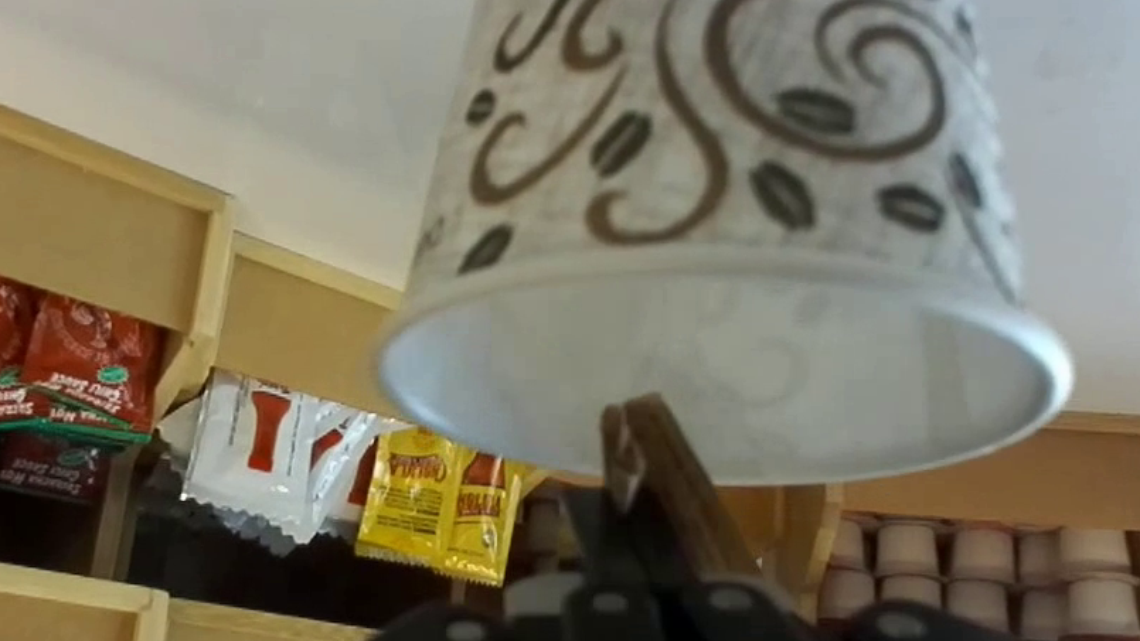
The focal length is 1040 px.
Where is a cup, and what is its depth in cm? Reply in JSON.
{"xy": [720, 173], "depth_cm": 10.8}
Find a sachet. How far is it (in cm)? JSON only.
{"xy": [677, 478], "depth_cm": 15.5}
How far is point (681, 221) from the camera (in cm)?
10.6
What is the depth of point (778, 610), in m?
0.12
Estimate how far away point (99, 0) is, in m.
0.25
